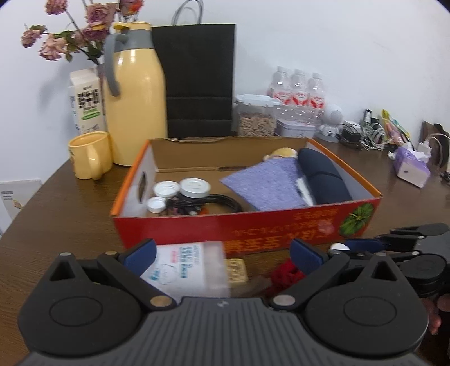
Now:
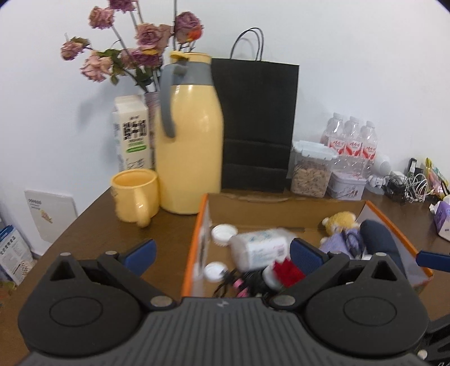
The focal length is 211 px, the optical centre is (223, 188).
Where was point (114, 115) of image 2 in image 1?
[70, 89]
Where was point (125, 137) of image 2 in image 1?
[80, 106]
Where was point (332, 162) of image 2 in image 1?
[277, 111]
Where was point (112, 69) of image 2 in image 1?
[66, 48]
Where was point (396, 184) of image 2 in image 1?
[350, 132]
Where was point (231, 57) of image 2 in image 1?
[174, 24]
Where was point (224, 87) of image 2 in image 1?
[166, 51]
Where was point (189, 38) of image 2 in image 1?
[130, 10]
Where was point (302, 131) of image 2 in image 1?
[247, 85]
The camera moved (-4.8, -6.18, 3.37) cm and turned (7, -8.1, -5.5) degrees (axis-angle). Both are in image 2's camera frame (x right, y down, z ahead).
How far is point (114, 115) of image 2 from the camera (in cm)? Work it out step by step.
Match in image 1: (70, 89)
Lens distortion: too large to triangulate
Depth ≈ 43.5 cm
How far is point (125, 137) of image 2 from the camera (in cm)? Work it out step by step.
Match in image 1: (80, 106)
Lens distortion: too large to triangulate
Depth ≈ 43.3 cm
